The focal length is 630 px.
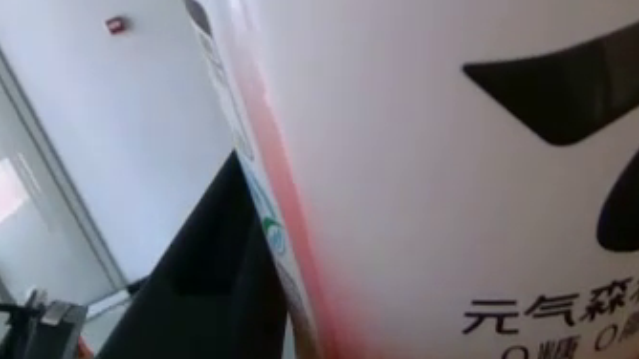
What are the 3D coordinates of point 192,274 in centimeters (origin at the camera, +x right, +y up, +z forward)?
(-1.7, -1.3, 9.0)

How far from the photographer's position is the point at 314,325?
84mm

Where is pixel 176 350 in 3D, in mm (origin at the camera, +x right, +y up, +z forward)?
(-16, -20, 79)

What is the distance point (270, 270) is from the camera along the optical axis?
92 millimetres

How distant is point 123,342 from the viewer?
3.19 inches

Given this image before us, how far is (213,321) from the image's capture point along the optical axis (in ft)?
0.269

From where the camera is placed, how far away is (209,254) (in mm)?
93

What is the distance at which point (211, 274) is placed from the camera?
9.1cm

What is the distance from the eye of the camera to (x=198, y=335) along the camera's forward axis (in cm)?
8.1

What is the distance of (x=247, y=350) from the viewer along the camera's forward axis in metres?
0.081
